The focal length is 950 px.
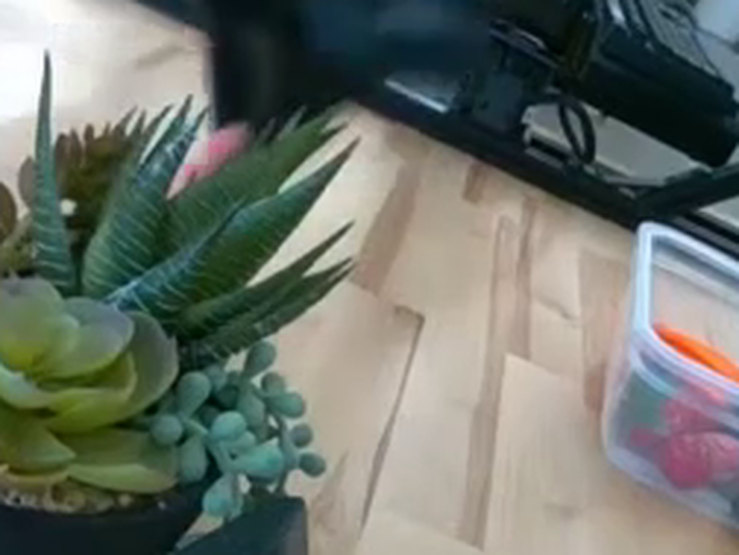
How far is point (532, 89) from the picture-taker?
0.716 meters

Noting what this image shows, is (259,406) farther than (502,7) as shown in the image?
No

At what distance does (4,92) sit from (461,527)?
31.6 cm

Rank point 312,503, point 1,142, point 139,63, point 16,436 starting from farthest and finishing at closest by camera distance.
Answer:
point 139,63, point 1,142, point 312,503, point 16,436

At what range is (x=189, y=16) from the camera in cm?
69.1

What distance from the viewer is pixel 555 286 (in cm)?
54.4

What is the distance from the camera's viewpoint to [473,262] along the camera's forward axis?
530 mm

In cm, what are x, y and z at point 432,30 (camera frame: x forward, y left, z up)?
(29.9, -2.0, 7.5)

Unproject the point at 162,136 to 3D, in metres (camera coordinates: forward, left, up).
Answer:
(0.241, 0.049, 0.033)

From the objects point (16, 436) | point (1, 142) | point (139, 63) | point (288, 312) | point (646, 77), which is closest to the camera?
point (16, 436)

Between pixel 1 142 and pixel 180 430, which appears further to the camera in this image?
pixel 1 142

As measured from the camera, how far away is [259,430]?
9.51 inches

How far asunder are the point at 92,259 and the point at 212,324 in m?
0.032

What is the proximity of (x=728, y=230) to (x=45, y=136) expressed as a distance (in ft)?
1.985

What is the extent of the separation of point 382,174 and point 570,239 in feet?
0.430

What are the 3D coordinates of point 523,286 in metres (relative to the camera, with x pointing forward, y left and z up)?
(0.528, -0.087, -0.005)

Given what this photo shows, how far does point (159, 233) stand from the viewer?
0.778 ft

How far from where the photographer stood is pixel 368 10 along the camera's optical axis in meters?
0.293

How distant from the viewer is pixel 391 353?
41.5cm

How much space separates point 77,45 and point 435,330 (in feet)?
0.927

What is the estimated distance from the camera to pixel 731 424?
14.88 inches

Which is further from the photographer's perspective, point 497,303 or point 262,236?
point 497,303

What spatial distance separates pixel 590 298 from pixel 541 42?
0.240 meters
